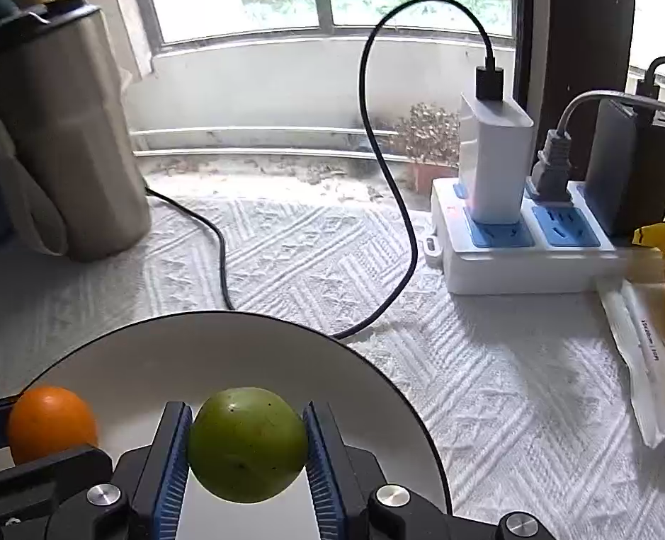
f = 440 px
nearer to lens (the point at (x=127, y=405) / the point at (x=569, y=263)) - The point at (x=127, y=405)
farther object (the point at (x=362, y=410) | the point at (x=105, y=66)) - The point at (x=105, y=66)
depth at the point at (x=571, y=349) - 186 mm
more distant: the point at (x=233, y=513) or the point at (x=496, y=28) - The point at (x=496, y=28)
